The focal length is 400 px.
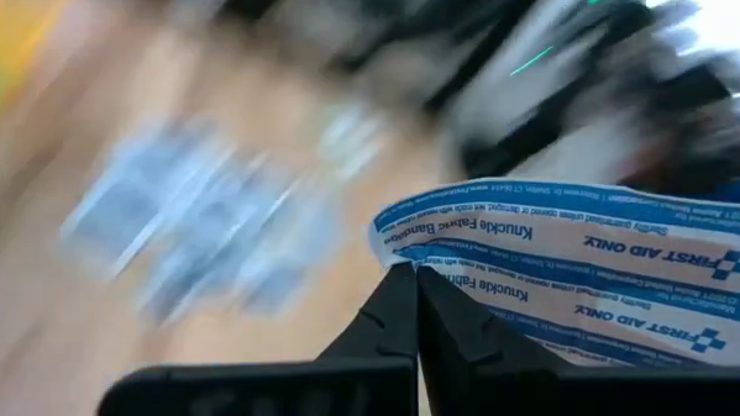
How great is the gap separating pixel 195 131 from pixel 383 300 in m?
0.40

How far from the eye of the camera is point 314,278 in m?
0.39

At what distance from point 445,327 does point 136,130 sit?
40.4 cm

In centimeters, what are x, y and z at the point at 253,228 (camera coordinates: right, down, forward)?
(-11.0, 2.0, 38.4)

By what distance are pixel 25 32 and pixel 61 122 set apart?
0.389ft

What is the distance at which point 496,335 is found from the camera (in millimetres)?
67

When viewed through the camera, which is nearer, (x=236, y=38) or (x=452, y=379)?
(x=452, y=379)

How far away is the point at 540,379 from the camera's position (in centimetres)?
4.0

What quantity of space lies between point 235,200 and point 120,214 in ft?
0.33

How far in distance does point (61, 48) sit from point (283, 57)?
0.954 feet

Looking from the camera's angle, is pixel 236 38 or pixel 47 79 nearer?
pixel 47 79

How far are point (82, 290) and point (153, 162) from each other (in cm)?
13.7

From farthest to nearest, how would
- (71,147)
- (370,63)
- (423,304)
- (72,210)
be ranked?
(370,63)
(71,147)
(72,210)
(423,304)

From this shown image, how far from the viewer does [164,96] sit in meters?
0.43

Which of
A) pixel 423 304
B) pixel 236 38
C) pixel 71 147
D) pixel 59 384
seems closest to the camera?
pixel 423 304

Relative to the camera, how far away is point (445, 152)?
0.69 meters

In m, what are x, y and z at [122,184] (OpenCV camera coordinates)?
(-0.206, -0.020, 0.339)

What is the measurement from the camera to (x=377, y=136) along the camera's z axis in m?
0.63

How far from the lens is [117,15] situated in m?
0.48

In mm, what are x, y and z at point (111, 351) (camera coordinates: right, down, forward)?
(-167, 93, 260)

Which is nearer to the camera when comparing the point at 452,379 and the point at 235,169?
the point at 452,379

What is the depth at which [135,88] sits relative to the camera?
16.53 inches

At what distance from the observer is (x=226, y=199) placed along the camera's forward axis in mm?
389
